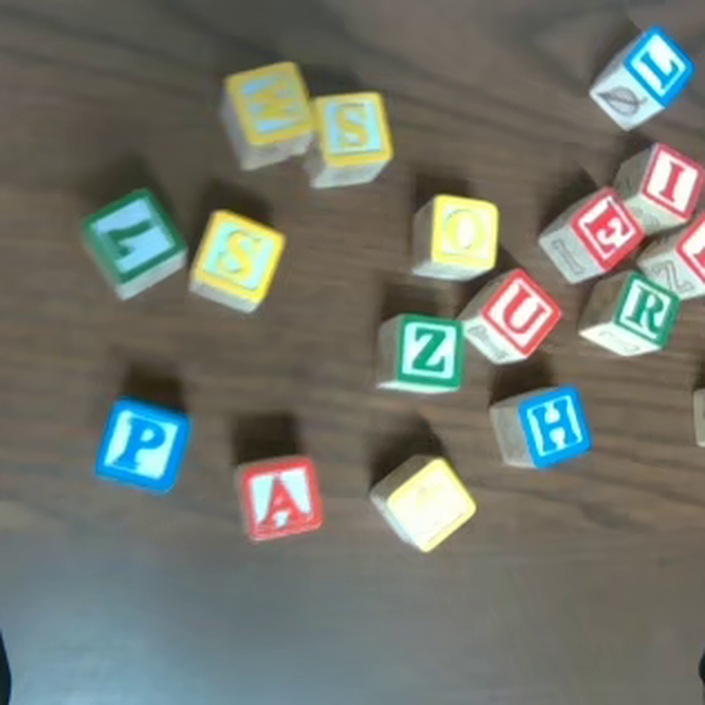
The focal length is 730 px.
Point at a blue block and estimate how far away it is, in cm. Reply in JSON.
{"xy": [150, 430], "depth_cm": 28.1}
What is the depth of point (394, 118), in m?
0.343
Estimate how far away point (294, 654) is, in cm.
32.1
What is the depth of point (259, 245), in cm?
29.5
